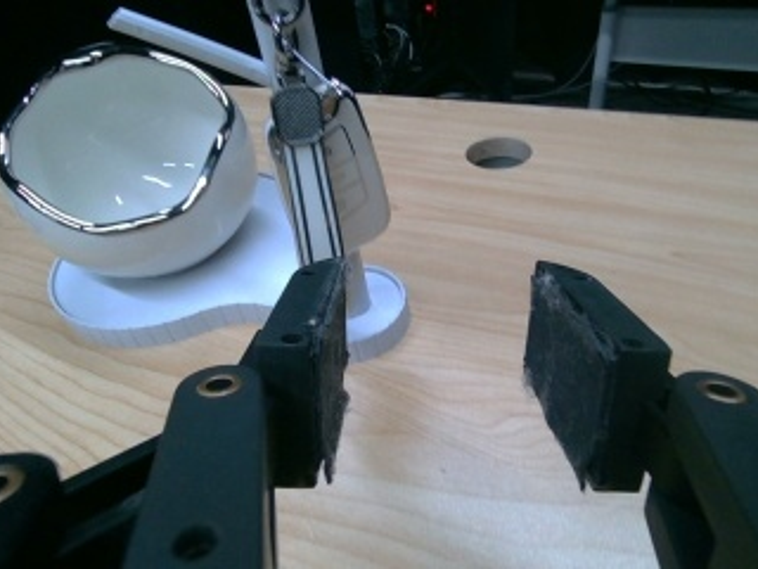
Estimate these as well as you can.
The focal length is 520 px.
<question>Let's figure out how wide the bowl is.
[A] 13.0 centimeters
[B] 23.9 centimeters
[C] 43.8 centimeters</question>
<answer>[A] 13.0 centimeters</answer>
